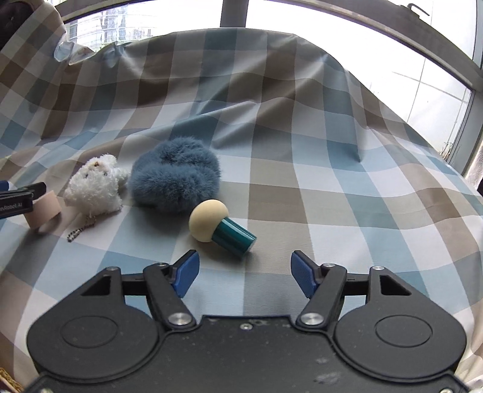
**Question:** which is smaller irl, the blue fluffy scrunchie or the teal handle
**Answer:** The teal handle

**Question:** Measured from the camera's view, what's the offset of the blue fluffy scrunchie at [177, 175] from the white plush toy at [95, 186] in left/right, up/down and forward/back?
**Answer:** 0.085 m to the right, 0.008 m up, 0.010 m forward

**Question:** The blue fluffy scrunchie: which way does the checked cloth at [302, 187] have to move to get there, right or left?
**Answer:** Left

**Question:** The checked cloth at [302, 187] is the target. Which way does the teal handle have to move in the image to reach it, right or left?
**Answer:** Right

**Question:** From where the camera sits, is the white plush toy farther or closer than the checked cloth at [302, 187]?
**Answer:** Closer

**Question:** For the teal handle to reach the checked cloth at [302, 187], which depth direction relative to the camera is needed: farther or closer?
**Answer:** Farther

